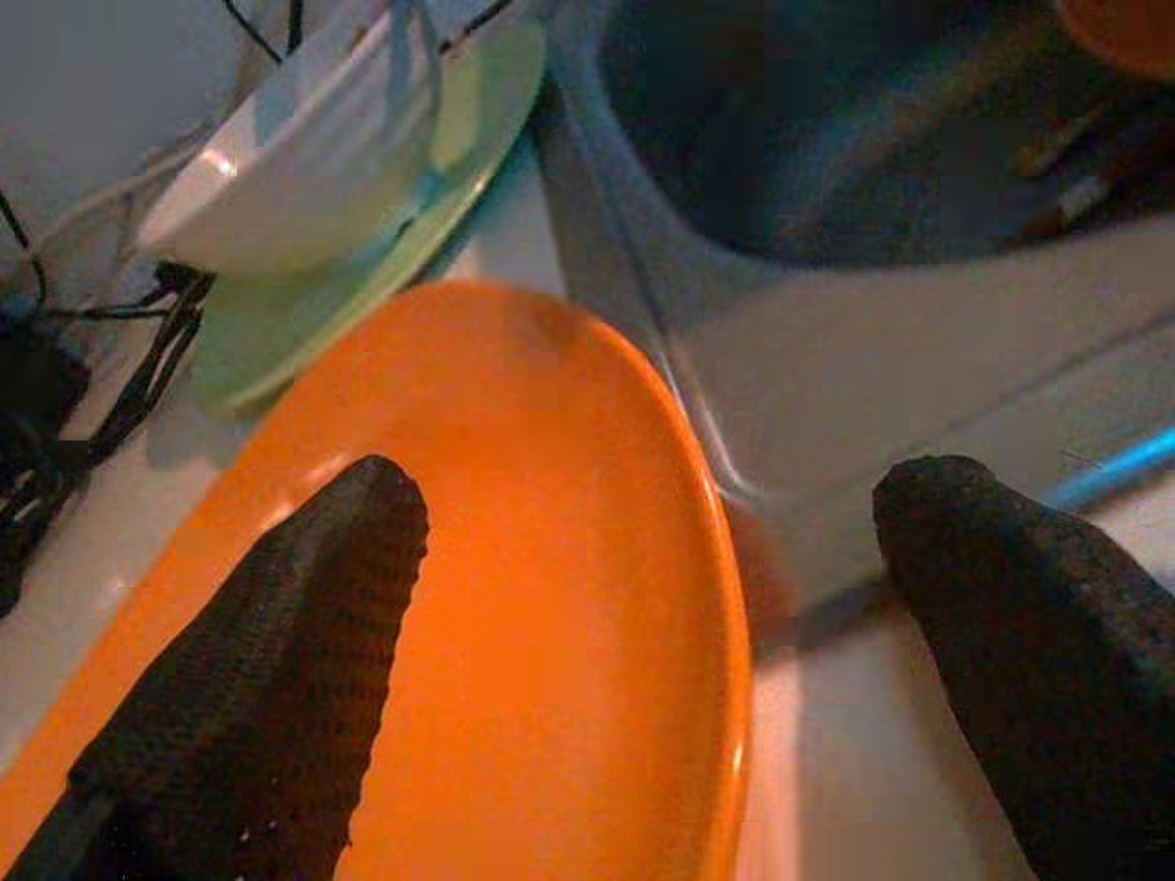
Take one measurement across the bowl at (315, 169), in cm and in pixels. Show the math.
True size ≈ 12.3 cm
Edge pixels: (215, 271), (435, 50)
Apparent size = sqrt((435 - 215)^2 + (271 - 50)^2) = 312 px
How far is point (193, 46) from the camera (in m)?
0.463
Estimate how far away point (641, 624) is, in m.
0.127
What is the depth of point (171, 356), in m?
0.419
